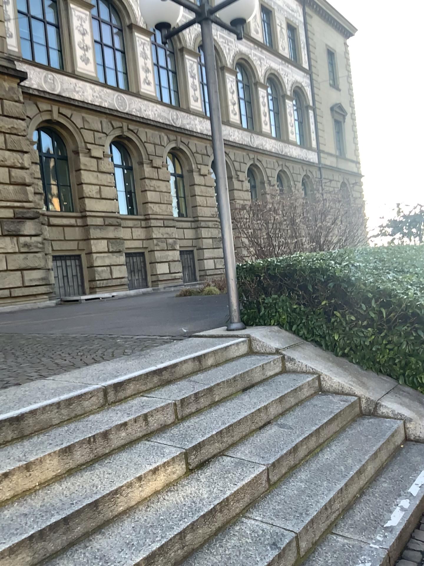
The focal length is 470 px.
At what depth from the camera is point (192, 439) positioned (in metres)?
2.74

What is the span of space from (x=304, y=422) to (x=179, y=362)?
1.04 m

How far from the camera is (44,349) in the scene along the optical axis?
174 inches

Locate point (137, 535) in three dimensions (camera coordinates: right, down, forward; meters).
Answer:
(-0.32, 1.12, 2.06)

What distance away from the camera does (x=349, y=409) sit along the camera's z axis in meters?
3.57

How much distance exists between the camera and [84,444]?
2.52 m

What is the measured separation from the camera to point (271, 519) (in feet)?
7.66

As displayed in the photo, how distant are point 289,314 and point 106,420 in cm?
254

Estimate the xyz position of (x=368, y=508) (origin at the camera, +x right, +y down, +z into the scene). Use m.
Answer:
(0.87, 1.28, 2.62)

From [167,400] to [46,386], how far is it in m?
0.78

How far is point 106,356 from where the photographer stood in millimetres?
4051

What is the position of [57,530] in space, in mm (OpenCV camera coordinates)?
(-654, 1079, 2012)

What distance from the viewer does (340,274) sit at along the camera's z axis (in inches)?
177

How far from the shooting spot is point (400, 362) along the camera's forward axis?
4105 mm

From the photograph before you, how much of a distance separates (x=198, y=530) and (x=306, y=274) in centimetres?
297

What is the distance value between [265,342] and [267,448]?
5.30ft

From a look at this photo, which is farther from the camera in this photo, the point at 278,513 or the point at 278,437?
the point at 278,437

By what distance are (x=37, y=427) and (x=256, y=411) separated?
1408mm

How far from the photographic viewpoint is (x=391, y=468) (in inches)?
121
